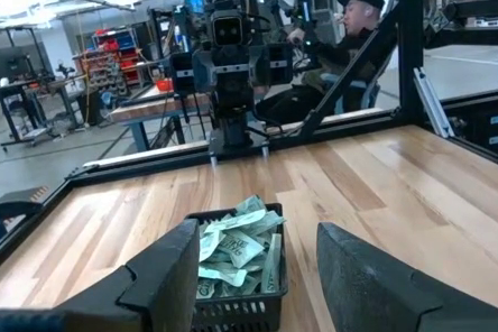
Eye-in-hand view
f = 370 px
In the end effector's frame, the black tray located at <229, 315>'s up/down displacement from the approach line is 154 mm down.
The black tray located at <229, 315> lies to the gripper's left.
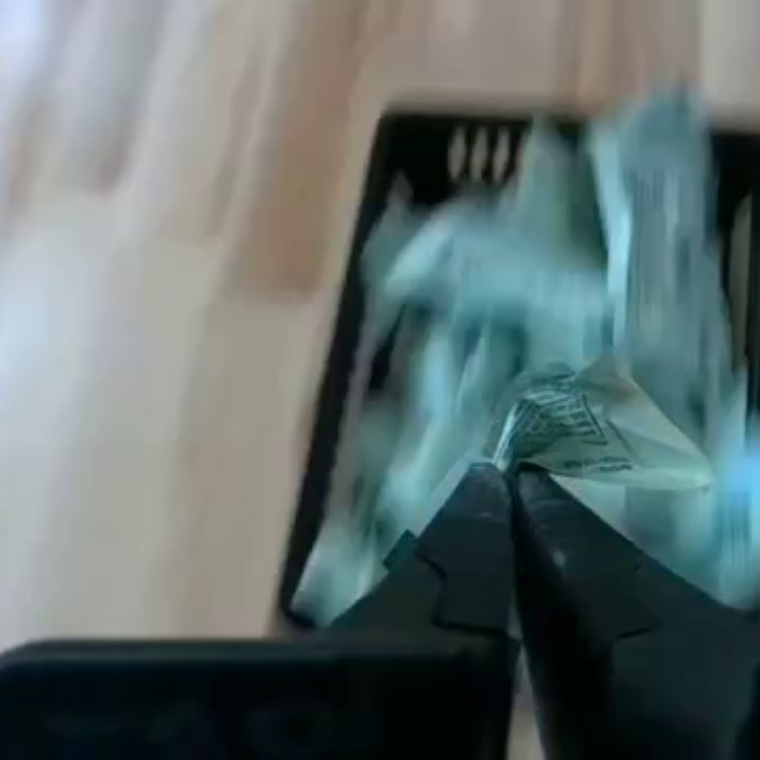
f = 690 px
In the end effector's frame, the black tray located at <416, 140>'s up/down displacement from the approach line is 55 mm up.
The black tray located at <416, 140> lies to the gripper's left.
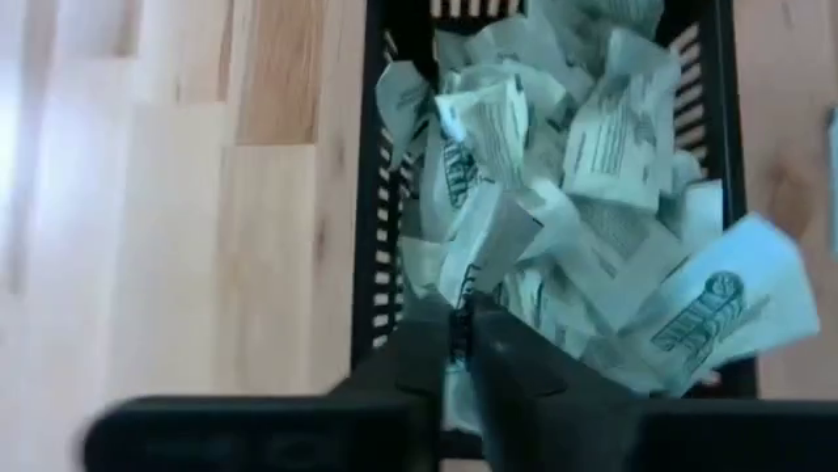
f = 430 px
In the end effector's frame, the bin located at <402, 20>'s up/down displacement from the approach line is 76 mm up.
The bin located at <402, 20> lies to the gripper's left.
